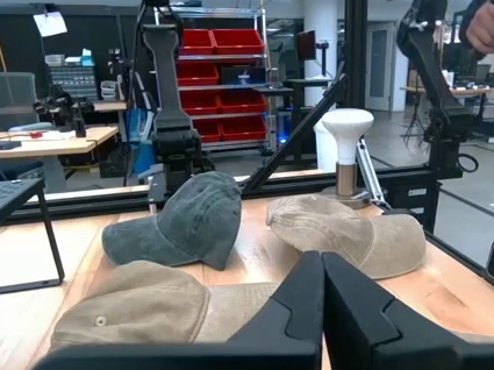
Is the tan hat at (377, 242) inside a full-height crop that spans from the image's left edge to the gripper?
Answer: no
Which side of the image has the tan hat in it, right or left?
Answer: right
